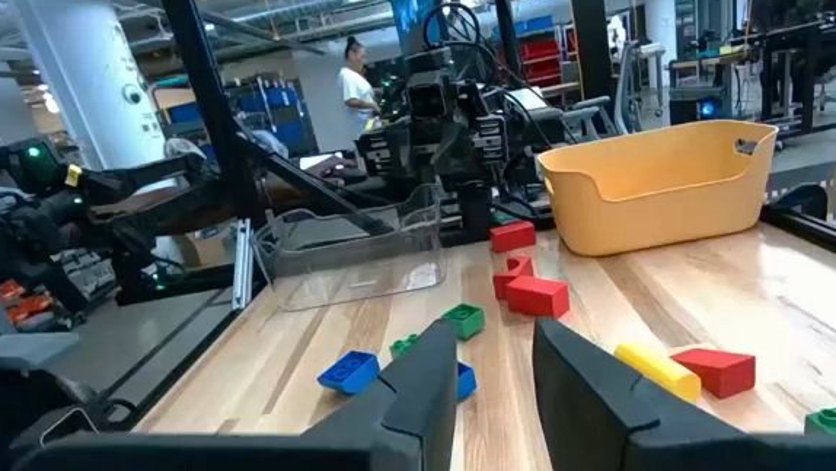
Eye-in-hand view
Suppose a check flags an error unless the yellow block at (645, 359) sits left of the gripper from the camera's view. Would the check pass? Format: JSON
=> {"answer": "no"}
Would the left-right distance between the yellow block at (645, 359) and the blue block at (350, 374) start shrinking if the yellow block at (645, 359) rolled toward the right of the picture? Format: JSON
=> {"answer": "no"}
